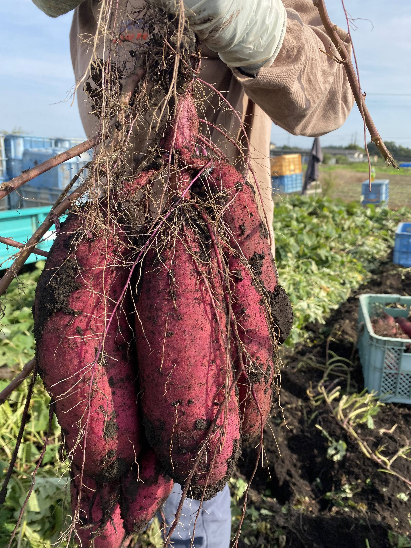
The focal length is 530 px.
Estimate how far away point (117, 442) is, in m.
0.44
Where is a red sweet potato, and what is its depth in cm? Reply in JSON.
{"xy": [77, 347], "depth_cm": 42.1}
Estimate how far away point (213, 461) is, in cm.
43.1
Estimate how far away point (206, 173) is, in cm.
45.9
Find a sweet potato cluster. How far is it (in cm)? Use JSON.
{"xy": [161, 339], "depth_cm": 42.3}
